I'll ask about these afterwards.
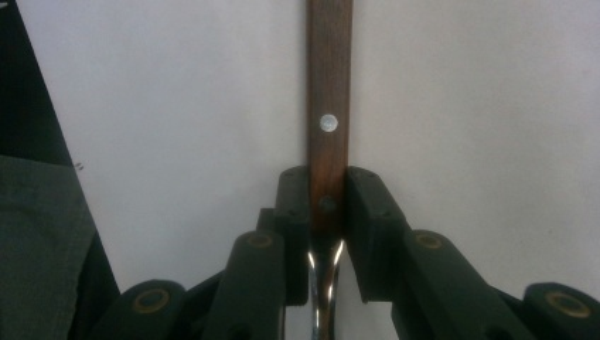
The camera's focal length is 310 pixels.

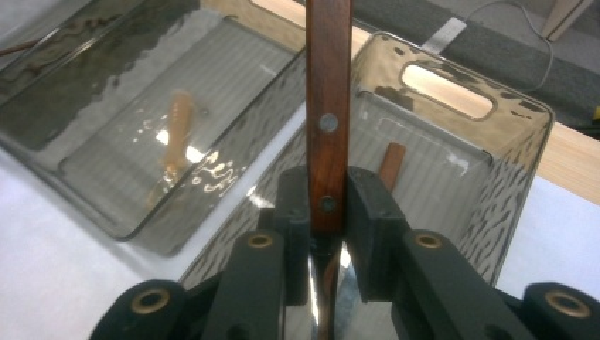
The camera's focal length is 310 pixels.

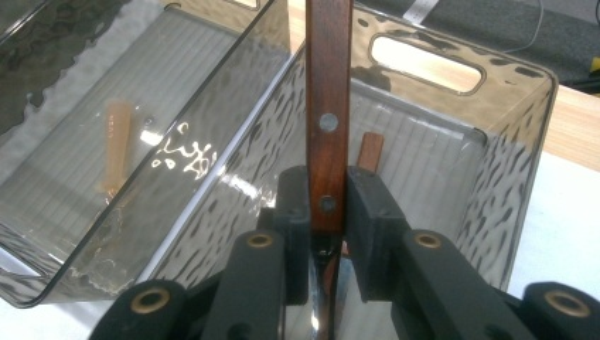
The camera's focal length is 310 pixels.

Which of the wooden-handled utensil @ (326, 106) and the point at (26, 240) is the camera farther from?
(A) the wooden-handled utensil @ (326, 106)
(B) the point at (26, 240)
(B) the point at (26, 240)
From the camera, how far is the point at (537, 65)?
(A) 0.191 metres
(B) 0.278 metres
(A) 0.191 metres
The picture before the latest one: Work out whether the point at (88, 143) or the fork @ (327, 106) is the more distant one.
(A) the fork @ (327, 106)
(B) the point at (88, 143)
(B) the point at (88, 143)
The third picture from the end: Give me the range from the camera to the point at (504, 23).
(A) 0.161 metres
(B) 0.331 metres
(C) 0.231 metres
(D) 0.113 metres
(D) 0.113 metres
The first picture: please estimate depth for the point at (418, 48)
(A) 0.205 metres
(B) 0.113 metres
(B) 0.113 metres
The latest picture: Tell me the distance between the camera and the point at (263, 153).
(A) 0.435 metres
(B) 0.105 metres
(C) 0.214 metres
(C) 0.214 metres
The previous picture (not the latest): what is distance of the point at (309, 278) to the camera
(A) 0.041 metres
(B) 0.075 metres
(B) 0.075 metres
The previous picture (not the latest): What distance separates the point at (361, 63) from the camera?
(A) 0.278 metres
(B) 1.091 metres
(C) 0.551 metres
(A) 0.278 metres
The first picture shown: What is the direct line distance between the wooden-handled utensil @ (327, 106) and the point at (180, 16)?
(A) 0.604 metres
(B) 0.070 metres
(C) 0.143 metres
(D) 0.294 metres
(B) 0.070 metres
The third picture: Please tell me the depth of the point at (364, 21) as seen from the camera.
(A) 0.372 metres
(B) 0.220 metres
(B) 0.220 metres
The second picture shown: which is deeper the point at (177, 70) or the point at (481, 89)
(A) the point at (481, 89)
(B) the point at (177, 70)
(B) the point at (177, 70)
